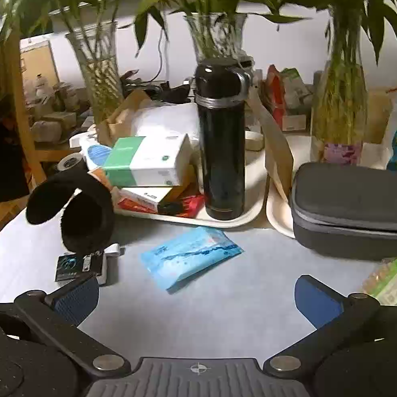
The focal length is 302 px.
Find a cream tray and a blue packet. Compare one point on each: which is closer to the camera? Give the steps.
Cream tray: pixel (254, 203), depth ≈ 48.0 cm
Blue packet: pixel (191, 256), depth ≈ 40.3 cm
Compare the depths: 40.3 < 48.0
Closer to the camera: blue packet
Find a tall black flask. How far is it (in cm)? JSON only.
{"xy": [221, 142], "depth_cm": 39.1}
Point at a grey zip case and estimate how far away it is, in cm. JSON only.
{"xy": [360, 205], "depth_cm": 34.9}
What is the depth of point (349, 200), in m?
0.362
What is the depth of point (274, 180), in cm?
46.0
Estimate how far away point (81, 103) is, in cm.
110.5
